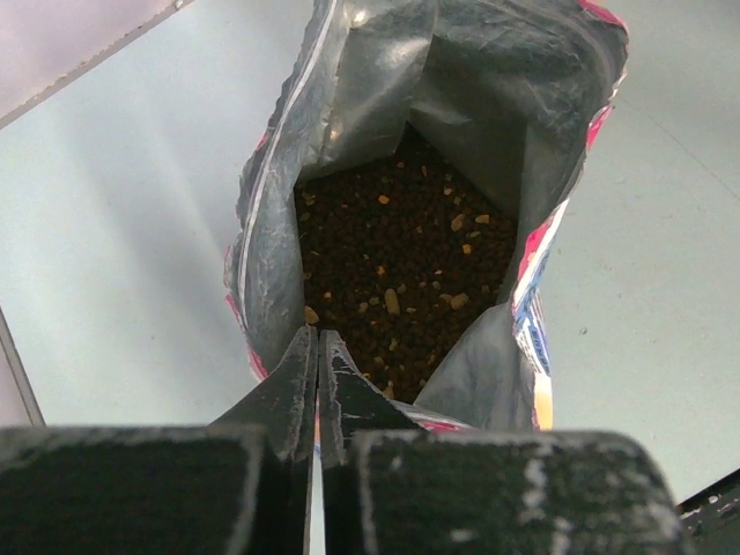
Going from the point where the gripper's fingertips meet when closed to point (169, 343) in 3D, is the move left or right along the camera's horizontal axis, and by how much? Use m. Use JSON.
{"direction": "left", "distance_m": 0.188}

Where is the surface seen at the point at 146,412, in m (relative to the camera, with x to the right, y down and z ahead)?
(-0.223, 0.134, 0.474)

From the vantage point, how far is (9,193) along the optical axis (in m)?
0.548

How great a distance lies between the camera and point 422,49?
0.872 ft

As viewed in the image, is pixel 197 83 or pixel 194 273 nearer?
pixel 194 273

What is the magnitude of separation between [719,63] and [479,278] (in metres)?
0.338

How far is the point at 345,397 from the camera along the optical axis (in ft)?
0.303

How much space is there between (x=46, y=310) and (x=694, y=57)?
70.6 cm

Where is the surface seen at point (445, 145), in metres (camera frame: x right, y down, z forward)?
(0.051, -0.092, 0.351)

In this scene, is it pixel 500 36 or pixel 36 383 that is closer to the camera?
pixel 500 36

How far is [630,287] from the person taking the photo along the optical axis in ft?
1.507

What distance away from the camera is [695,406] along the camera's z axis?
433 millimetres

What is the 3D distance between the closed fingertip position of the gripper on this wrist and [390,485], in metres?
0.118

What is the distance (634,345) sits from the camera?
17.64 inches

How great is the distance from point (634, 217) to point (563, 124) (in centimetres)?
27.8

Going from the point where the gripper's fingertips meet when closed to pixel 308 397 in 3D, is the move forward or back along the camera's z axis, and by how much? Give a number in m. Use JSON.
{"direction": "back", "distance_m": 0.055}

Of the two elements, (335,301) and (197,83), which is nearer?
(335,301)

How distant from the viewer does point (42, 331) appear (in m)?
0.504

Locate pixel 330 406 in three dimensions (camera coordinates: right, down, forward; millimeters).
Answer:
(-7, 24, 90)

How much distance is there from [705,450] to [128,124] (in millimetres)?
648

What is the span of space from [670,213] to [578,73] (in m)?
0.314

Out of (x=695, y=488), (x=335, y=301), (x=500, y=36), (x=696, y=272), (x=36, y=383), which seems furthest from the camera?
(x=36, y=383)

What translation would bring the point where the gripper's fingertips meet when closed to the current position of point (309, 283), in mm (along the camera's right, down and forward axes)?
(-32, -13, 236)

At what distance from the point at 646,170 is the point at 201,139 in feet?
1.472

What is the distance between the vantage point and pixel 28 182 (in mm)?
548

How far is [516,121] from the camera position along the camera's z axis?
0.910 feet

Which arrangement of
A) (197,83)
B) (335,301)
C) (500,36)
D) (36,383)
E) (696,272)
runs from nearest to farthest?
1. (500,36)
2. (335,301)
3. (696,272)
4. (36,383)
5. (197,83)
